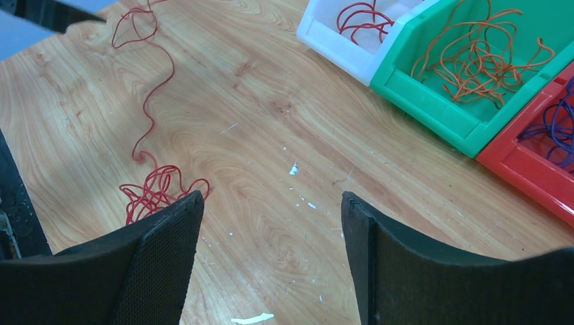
**Question:** How far to the left or right of where the gripper is pointing is the green plastic bin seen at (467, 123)?
Options: right 16 cm | left 16 cm
**Answer:** right 16 cm

**Question:** how far ahead of the gripper tips is the green plastic bin along its axis
Options: 5 cm | 7 cm | 10 cm
**Answer:** 10 cm

